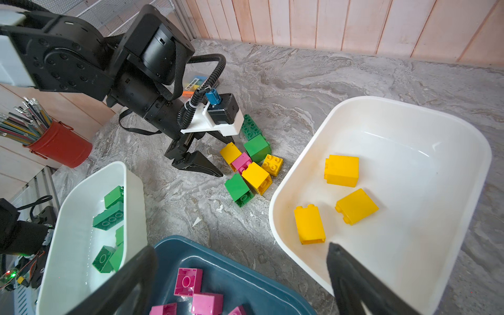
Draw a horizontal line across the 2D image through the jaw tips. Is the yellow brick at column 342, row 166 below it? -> Nope.
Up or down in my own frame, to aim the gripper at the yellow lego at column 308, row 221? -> The gripper should go down.
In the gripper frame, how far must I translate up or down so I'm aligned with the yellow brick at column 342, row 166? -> The gripper should go 4.4 cm down.
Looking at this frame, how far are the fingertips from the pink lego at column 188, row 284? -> Around 22.5 cm, I'd say.
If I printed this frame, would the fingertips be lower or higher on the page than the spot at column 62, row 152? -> In the frame, the fingertips appear lower than the spot at column 62, row 152.
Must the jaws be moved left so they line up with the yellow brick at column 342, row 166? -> nope
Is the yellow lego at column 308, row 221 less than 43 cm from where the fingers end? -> yep
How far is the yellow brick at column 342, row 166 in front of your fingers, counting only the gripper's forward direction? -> 15.8 cm along the approach axis.
